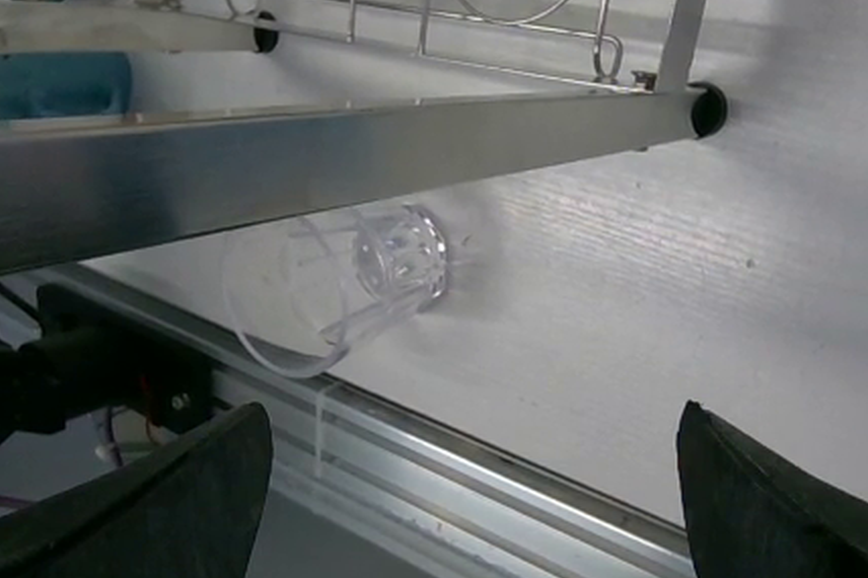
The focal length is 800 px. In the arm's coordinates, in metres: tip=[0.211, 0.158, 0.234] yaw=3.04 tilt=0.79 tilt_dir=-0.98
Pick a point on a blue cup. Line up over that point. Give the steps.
Blue cup: pixel (65, 84)
Where the gripper would land: (786, 234)
Offset right in the picture ≈ -0.408 m
Offset up in the picture ≈ 0.061 m
Picture right, in the arm's axes = (cos(yaw), sin(yaw)) = (cos(3.04), sin(3.04)) = (-0.995, 0.101)
Picture up, in the arm's axes = (-sin(yaw), cos(yaw)) = (-0.101, -0.995)
Move = offset right × picture right + offset up × picture up = -0.408 × (-0.995, 0.101) + 0.061 × (-0.101, -0.995) = (0.400, -0.102) m
Goal = tip + move = (0.211, 0.158) + (0.400, -0.102) = (0.611, 0.056) m
Distance to move = √(0.400² + (-0.102)²) = 0.413 m
Lined up to begin with (within 0.02 m)? 0.413 ≥ 0.02, so no
